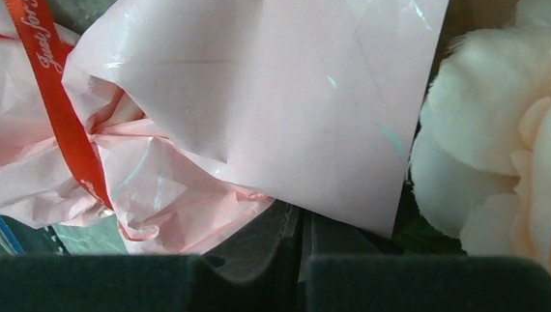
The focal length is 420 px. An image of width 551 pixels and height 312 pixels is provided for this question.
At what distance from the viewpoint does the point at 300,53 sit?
0.075 meters

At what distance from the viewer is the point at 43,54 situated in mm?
133

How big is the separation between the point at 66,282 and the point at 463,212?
0.058 metres

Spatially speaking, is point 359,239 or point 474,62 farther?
point 359,239

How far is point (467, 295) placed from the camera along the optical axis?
0.100 ft

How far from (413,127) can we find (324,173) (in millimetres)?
25

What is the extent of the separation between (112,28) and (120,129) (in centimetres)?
5.7

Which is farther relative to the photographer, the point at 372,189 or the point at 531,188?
the point at 372,189

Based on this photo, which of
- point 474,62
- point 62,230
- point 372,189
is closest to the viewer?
point 474,62

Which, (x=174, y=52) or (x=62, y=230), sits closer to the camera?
(x=174, y=52)

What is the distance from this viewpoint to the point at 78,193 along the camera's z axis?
160mm

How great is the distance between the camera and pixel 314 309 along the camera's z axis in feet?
0.104

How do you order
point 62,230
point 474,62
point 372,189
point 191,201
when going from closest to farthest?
point 474,62 → point 372,189 → point 191,201 → point 62,230

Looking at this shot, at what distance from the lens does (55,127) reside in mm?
132

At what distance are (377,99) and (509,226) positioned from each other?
1.15 inches

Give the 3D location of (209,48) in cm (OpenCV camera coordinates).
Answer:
(-1.3, -2.2, 8.5)

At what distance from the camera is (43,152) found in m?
0.149

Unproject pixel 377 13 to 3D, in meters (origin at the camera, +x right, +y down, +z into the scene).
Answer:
(0.015, -0.021, 0.060)

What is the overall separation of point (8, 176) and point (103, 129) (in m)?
0.040

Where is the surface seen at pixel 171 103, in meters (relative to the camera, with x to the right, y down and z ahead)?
(-0.022, -0.012, 0.094)

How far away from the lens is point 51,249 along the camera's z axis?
31.6cm

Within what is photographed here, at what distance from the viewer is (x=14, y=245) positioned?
34.2cm

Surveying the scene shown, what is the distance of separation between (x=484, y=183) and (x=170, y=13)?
0.064 meters
